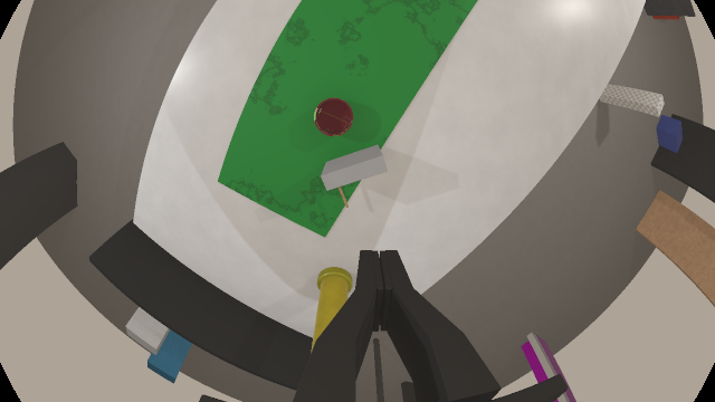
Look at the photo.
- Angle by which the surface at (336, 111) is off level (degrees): 0
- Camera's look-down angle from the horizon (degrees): 65
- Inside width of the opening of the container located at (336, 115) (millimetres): 63
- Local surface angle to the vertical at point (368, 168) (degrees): 89
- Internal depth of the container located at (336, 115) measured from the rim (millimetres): 26
